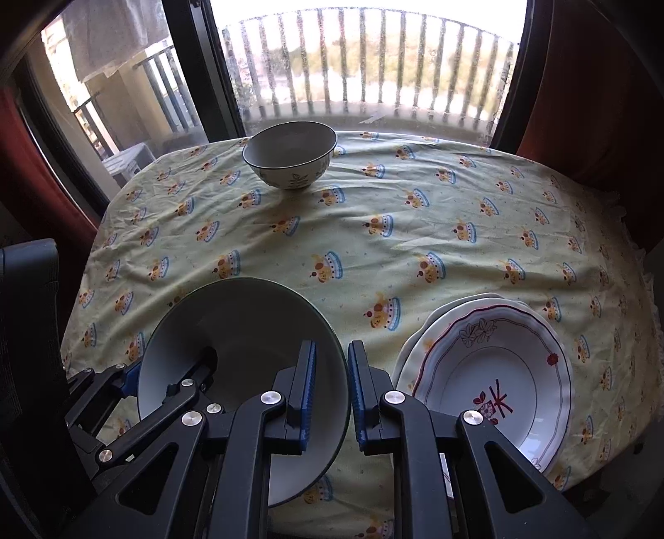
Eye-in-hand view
Tell me the distance from the viewpoint to the spot at [131, 262]. I need it in inches. A rough figure will do.
=> 12 inches.
Estimate the camera's range to the spot at [388, 293]. I need it in inches. A rough figure will do.
=> 10 inches.
which one is more distant the spot at [409, 120] or the spot at [285, 187]
=> The spot at [409, 120].
am i right that the spot at [539, 228] is further from camera than the spot at [140, 145]
(yes/no)
=> No.
how far away is the spot at [201, 203] from the camera in this shot
I need it in inches. A rough figure will do.
=> 14 inches.
